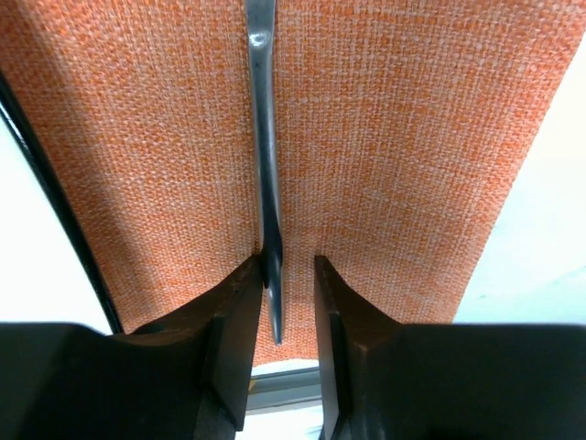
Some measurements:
### Tell me the distance from the viewpoint to the slim silver metal utensil seen at <264, 137>. Give it in centimeters. Answer in JSON.
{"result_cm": 10.2}

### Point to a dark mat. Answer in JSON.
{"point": null}

